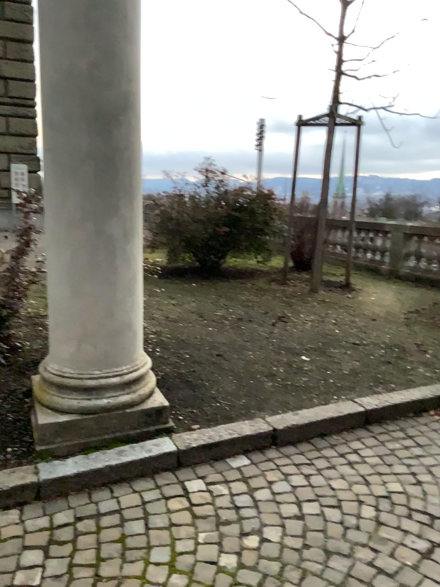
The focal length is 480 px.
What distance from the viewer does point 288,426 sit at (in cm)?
292

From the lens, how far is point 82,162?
2.44 metres

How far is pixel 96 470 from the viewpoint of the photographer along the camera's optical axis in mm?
2461

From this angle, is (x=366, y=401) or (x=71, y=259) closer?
(x=71, y=259)

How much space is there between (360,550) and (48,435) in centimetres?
160

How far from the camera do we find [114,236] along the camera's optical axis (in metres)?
2.60

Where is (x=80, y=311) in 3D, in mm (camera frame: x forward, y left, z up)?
(2600, 745, -133)

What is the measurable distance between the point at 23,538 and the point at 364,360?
112 inches

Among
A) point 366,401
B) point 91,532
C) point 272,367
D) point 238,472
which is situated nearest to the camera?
point 91,532

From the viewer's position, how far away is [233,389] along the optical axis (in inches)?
132

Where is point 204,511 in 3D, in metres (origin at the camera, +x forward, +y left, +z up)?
(2.26, 0.07, -1.04)

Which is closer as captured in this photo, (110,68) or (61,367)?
(110,68)

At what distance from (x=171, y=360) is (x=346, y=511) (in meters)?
1.83

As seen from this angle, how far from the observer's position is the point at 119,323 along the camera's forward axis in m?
2.71

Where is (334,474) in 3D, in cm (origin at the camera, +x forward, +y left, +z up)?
(258, -61, -100)

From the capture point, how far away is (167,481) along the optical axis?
2.47 metres

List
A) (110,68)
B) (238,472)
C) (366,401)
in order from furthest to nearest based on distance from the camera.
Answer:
1. (366,401)
2. (238,472)
3. (110,68)

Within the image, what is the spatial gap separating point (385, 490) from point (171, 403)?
1.35m

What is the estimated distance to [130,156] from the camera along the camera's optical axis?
2.59 m

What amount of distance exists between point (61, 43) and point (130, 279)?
4.03 feet

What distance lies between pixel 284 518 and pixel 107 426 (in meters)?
1.04

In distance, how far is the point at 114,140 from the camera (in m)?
2.49
